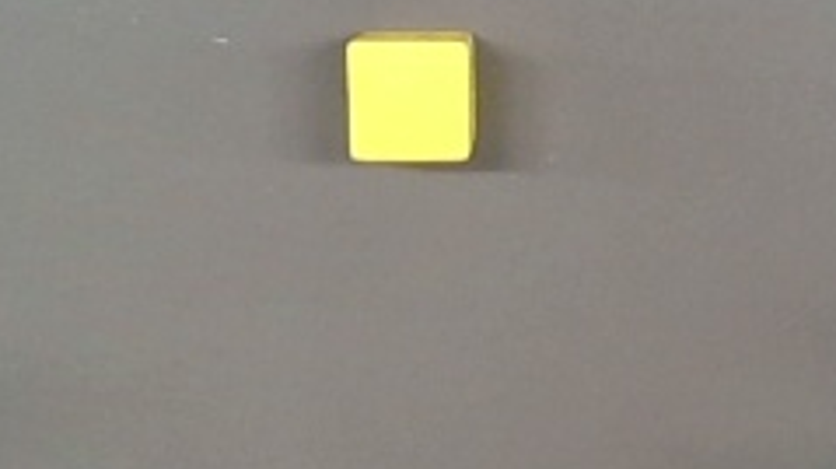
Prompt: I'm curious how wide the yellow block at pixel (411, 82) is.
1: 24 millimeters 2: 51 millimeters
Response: 2

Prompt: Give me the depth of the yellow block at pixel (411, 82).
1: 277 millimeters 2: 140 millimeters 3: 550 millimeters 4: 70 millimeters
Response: 3

